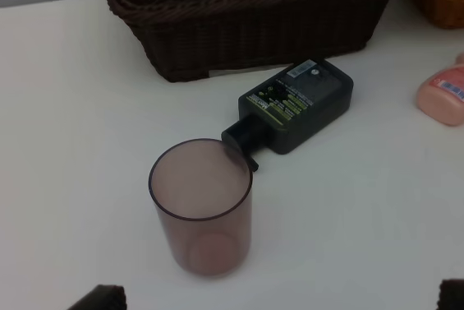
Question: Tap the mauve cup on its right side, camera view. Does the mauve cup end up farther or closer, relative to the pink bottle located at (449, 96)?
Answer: farther

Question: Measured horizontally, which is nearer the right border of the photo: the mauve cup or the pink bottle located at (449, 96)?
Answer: the pink bottle

